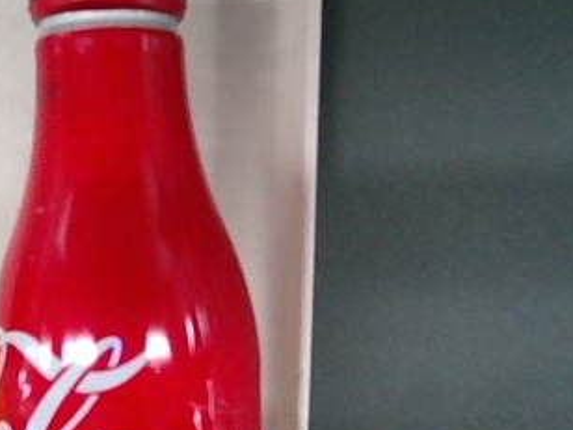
1. Estimate the camera's range to the coke bottle near (129, 285).
Approximately 0.110 m.
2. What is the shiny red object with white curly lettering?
It is a bottle, and it looks like a Coca-Cola one.
3. Checking: how far is the point at (129, 261) from my camera right now?
Approximately 0.111 m.
4. Less than 0.05 m between the lens and the point at (146, 360)?
No.
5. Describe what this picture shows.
A close view shows the upper part of a glossy red bottle with white script against a pale surface, with a plain dark grey-green area to the right.
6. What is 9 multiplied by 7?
9 multiplied by 7 is 63.
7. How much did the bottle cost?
Can't tell from the photo.
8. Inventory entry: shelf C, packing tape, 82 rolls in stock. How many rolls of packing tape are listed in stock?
82 rolls
